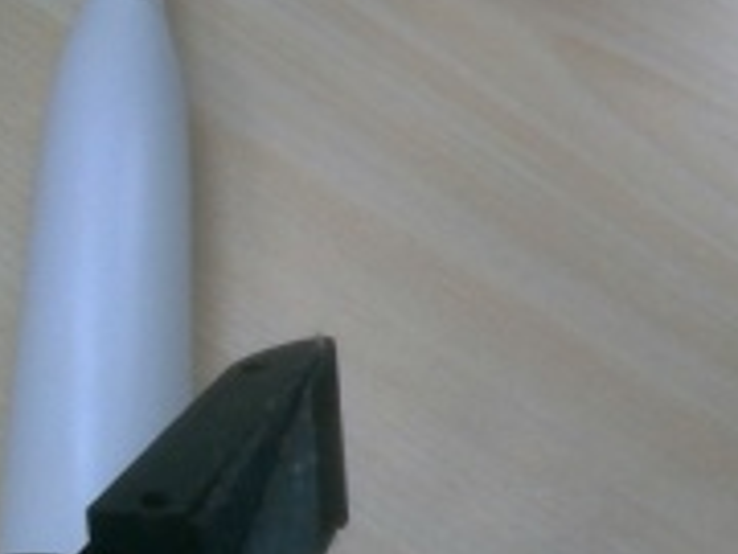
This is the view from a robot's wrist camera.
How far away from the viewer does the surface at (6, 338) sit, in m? About 0.170 meters.
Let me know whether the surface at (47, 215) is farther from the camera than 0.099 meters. Yes.
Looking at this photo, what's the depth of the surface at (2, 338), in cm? About 17.0 centimeters.
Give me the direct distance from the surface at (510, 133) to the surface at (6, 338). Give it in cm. About 10.3 centimeters.
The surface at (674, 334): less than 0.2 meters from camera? Yes.
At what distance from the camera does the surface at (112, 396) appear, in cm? About 14.5 centimeters.
